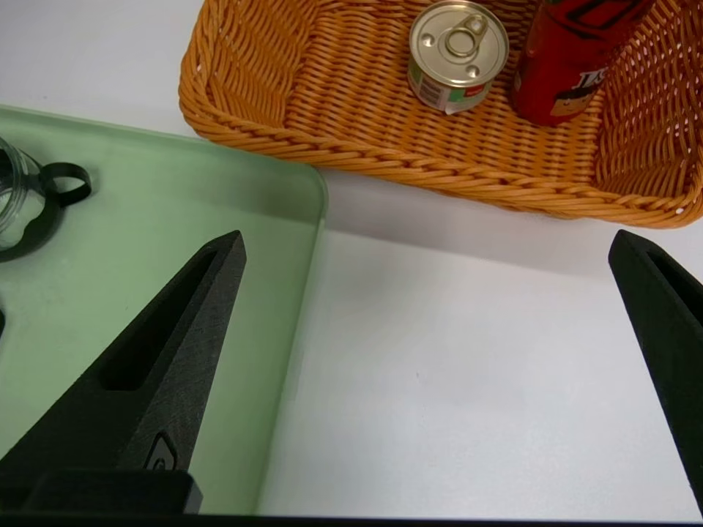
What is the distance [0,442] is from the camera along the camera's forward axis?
29.8 cm

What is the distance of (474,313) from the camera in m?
0.311

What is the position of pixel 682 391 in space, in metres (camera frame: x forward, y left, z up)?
(0.082, -0.061, -0.024)

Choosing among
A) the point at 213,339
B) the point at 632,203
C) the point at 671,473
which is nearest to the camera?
the point at 213,339

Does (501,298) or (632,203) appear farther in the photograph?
(501,298)

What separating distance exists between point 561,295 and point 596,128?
0.411 ft

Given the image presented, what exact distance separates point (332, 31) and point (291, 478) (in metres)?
0.311

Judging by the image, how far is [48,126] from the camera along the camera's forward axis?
358 mm

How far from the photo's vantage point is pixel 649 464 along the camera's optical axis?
0.923 feet

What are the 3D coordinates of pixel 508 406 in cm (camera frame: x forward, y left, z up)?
(29.4, -10.0, -9.1)

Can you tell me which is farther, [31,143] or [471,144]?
[31,143]

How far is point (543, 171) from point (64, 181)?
330mm

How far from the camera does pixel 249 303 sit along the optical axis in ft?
1.040

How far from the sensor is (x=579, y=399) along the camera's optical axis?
11.56 inches

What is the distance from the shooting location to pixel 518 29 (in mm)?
342

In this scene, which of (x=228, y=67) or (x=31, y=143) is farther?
(x=31, y=143)

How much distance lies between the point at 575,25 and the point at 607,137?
111 mm

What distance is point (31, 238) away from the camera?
31.3 centimetres

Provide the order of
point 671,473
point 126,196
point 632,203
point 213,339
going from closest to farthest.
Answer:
1. point 213,339
2. point 632,203
3. point 671,473
4. point 126,196

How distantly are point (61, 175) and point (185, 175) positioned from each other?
7.4 centimetres

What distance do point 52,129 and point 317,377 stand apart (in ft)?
0.862

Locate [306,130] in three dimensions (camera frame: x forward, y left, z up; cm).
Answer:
(33.5, 3.1, 9.3)

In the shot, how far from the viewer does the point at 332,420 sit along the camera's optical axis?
0.296 meters
